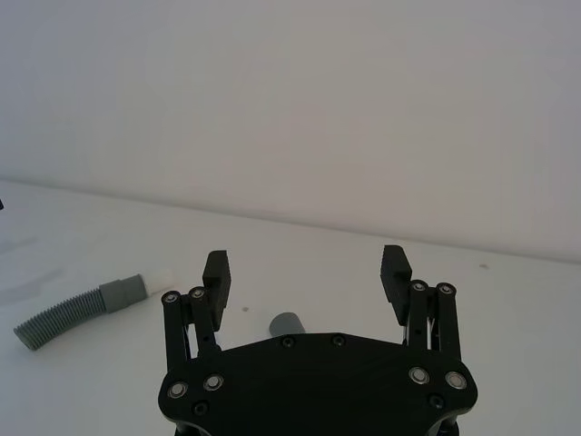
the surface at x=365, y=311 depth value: 35.6 centimeters.
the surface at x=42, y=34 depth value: 45.0 centimeters.
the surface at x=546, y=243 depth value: 43.6 centimeters.
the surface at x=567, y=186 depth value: 39.8 centimeters.
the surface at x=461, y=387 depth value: 10.4 centimeters.
